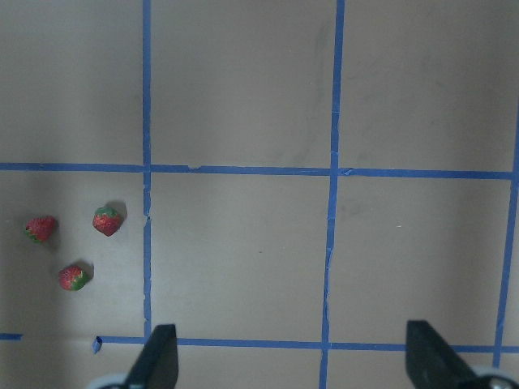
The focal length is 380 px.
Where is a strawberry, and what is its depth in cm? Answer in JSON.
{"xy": [107, 222], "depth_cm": 46.8}
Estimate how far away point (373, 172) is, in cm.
48.4
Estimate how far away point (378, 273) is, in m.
0.500
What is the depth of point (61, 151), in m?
0.487
